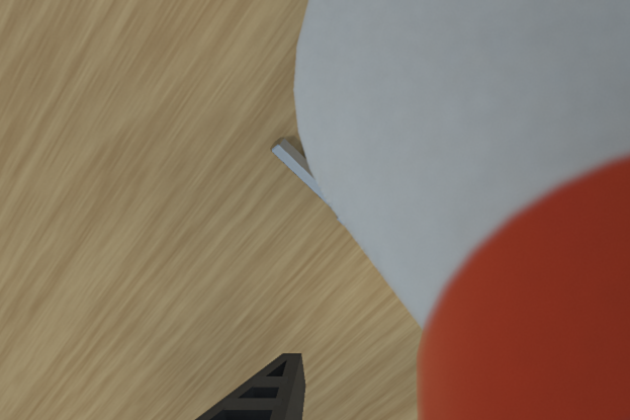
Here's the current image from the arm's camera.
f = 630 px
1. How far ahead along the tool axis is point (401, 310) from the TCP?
Approx. 74 mm.
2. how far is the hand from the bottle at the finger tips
I estimate 123 mm.
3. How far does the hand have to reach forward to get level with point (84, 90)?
About 75 mm, forward only.
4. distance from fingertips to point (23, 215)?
Close to 154 mm.
